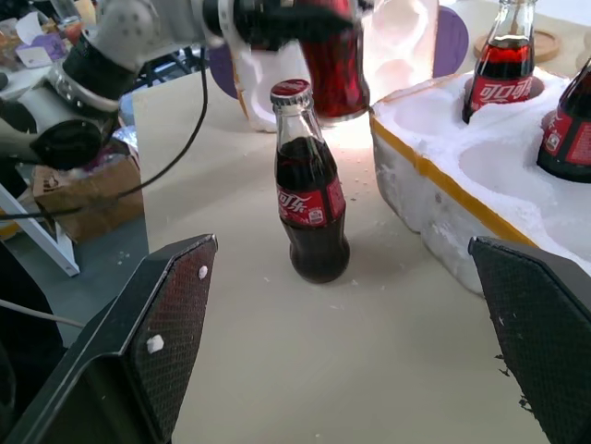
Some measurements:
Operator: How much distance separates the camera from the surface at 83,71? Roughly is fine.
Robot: Somewhere near 32 centimeters.
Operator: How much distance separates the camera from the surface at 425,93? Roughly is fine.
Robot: Somewhere near 36 centimeters.
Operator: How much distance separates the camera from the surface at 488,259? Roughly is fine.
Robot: Somewhere near 9 centimeters.
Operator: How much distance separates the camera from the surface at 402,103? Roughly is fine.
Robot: Somewhere near 36 centimeters.
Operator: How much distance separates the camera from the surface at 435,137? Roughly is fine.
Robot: Somewhere near 30 centimeters.
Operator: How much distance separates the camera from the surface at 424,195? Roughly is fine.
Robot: Somewhere near 30 centimeters.
